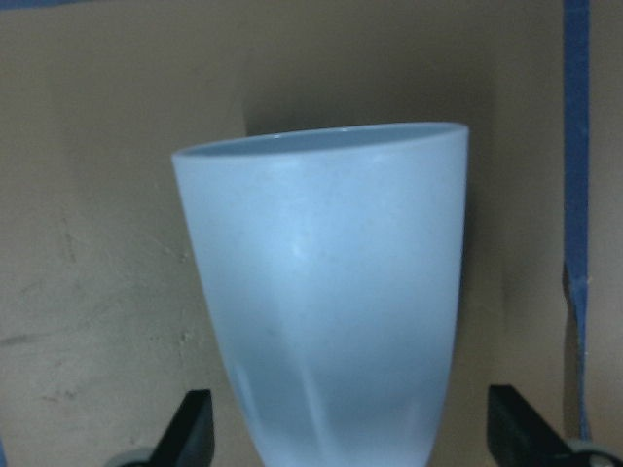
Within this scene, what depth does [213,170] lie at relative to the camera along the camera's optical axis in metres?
0.101

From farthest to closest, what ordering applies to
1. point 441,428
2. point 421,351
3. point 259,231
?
point 441,428
point 421,351
point 259,231

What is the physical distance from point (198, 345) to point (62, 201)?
0.071 m

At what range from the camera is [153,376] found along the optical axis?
0.173m

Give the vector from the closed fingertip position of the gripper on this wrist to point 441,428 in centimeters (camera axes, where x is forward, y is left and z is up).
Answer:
(2.8, -4.1, -2.3)

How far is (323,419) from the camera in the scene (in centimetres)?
11.9

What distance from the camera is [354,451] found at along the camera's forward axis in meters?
0.123

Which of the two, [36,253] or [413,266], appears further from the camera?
[36,253]

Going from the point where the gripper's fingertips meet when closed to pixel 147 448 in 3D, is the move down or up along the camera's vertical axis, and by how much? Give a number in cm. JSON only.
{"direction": "down", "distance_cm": 2.7}

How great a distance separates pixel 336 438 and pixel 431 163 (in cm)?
7.6

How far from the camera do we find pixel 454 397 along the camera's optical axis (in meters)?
0.186

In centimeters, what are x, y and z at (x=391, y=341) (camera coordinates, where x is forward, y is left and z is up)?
(11.2, -2.0, -2.6)

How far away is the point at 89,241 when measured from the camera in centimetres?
16.2

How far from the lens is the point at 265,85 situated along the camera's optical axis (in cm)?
15.7

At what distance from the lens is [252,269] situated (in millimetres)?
105

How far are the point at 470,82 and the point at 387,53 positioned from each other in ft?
0.105

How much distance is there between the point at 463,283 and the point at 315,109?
8.8cm

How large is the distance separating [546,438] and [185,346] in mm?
123

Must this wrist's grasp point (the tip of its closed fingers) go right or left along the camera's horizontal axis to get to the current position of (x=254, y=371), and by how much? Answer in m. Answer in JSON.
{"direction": "left", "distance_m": 0.028}

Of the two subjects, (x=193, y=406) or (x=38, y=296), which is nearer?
(x=193, y=406)

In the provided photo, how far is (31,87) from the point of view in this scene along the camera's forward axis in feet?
0.497

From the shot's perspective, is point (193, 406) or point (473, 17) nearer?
point (193, 406)

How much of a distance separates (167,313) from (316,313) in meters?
0.086

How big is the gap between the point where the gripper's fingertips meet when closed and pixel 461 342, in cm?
5.4

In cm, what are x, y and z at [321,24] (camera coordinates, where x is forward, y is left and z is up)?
(15.5, -0.3, 7.2)

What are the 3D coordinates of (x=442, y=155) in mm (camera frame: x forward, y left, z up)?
(108, -31, 19)

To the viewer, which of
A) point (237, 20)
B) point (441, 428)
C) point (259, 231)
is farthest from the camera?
point (441, 428)
